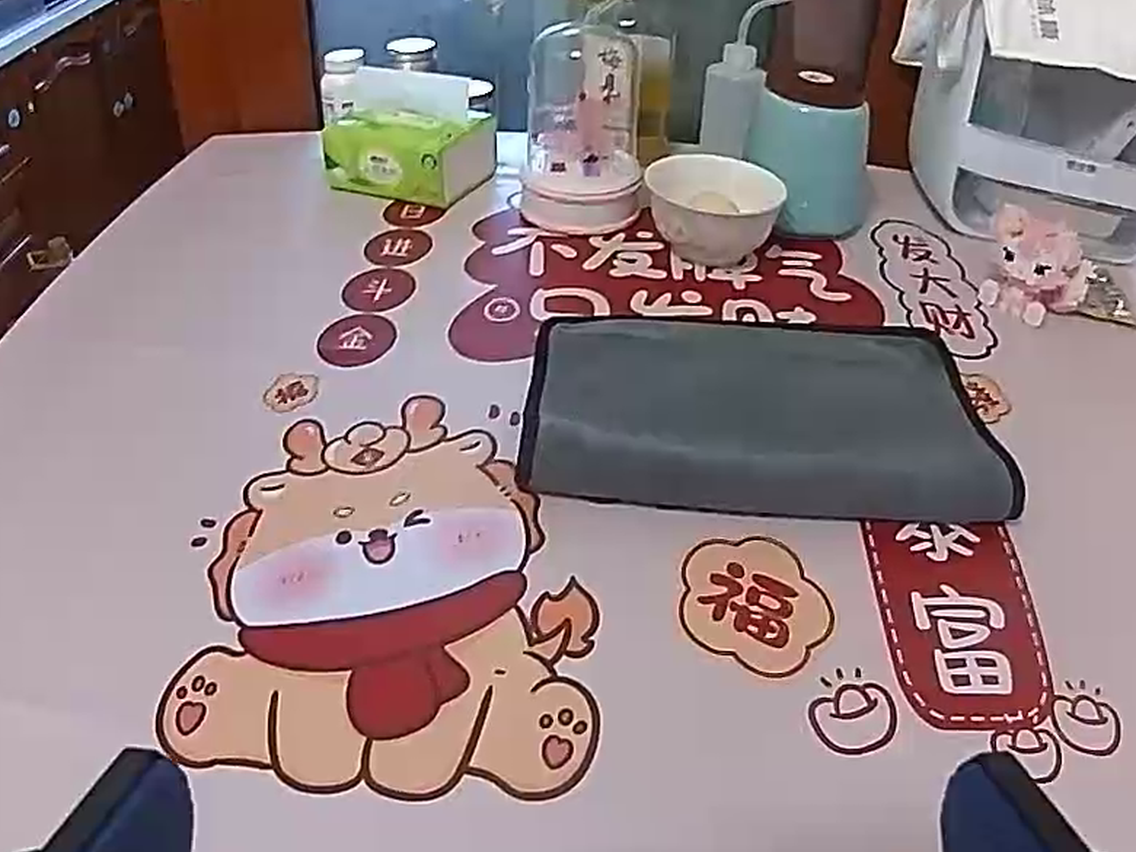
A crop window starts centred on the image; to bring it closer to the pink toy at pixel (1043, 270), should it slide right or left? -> right
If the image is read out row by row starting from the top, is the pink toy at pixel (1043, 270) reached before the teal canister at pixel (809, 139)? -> no
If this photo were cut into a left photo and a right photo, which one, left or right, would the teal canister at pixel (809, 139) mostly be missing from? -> left
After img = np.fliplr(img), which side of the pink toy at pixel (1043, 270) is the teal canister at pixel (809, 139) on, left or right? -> right
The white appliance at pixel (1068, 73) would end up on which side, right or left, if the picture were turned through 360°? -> right
